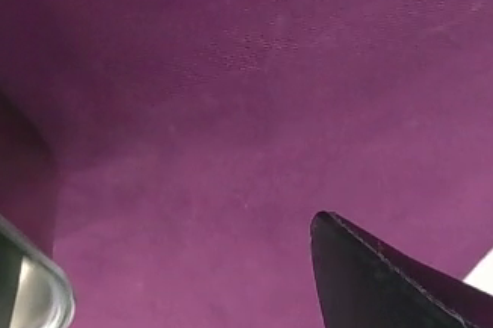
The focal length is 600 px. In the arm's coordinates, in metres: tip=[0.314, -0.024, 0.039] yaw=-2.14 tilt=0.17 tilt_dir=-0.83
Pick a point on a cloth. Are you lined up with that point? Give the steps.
Cloth: at (262, 3)
Going straight down, the gripper lands at: (163, 156)
Gap right in the picture ≈ 0.024 m
Gap up in the picture ≈ 0.048 m
Picture right, in the arm's axes = (cos(yaw), sin(yaw)) = (cos(-2.14), sin(-2.14)) = (-0.539, -0.842)
Picture up, in the arm's axes = (-sin(yaw), cos(yaw)) = (0.842, -0.539)
Move = gap right × picture right + gap up × picture up = 0.024 × (-0.539, -0.842) + 0.048 × (0.842, -0.539) = (0.027, -0.046) m
New position = tip + move = (0.314, -0.024) + (0.027, -0.046) = (0.341, -0.070) m
Distance to move = √(0.027² + (-0.046)²) = 0.053 m
Lined up (within 0.02 m)? 0.053 ≥ 0.02, so no
